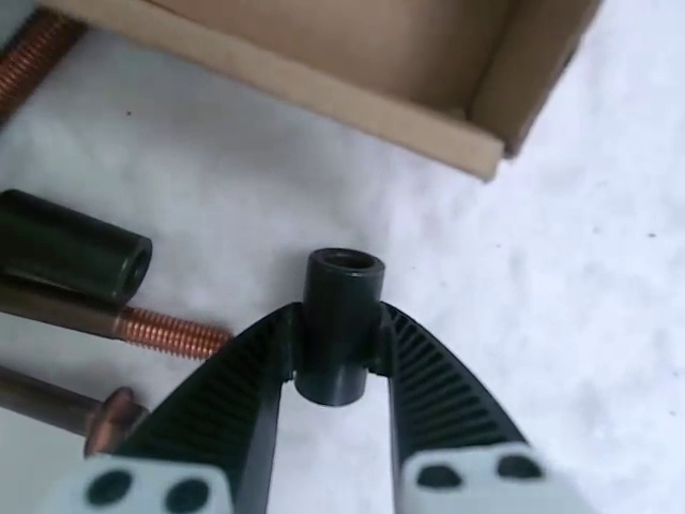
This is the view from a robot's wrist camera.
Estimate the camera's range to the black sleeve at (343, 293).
111mm.

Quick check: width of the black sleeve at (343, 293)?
19mm.

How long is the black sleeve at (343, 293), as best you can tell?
39mm.

